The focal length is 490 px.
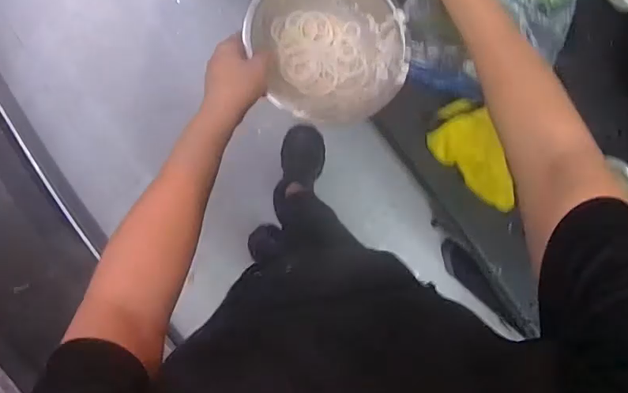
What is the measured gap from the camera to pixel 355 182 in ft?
5.122

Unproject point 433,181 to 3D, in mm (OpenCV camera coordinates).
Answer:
(162, -17, 647)

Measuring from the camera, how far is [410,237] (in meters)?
1.454

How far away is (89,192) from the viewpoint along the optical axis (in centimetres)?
124.0

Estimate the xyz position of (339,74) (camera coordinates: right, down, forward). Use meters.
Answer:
(0.032, -0.151, 0.592)

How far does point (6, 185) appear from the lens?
956 millimetres

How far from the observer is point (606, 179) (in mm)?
328

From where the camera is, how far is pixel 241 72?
1.564ft

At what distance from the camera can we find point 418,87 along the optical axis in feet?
1.997

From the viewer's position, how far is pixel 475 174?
613 mm

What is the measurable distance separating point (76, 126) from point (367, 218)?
936mm

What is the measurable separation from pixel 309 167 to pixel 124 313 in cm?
99.7

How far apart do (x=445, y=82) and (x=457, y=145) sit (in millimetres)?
83

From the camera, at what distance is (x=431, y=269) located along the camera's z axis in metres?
1.364

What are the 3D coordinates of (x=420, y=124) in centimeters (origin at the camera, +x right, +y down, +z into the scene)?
(14.0, -9.1, 62.0)
